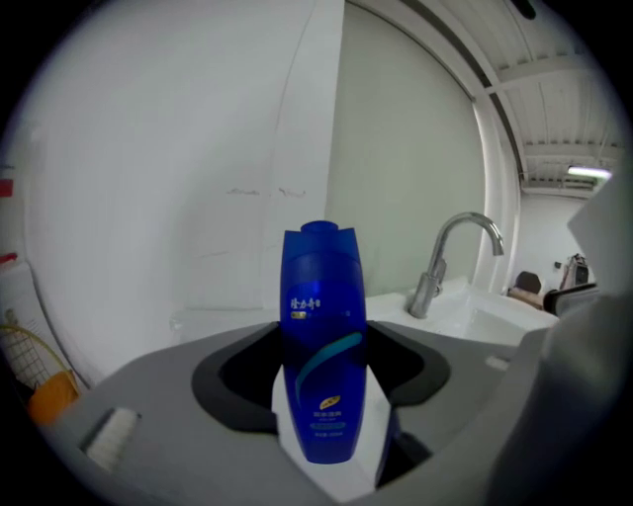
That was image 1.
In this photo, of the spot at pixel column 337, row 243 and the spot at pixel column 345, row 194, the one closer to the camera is the spot at pixel column 337, row 243.
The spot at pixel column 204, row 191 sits 17.5cm from the camera.
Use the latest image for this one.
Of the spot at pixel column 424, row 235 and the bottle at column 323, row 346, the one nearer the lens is the bottle at column 323, row 346.
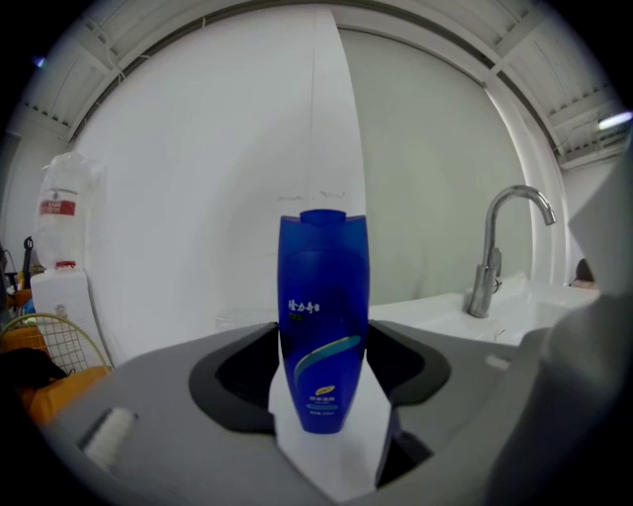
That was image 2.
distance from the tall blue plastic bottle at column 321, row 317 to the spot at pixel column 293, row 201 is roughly 20.6cm
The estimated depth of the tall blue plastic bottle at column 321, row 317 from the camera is 7.2cm.
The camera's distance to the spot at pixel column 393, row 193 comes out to 39.4cm.
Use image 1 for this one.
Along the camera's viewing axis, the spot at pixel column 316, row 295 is 7.5cm out.
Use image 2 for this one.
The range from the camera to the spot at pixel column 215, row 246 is 22.8cm.
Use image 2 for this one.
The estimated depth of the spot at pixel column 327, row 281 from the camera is 7.2cm.
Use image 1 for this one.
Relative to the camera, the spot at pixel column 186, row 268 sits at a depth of 18.4cm.
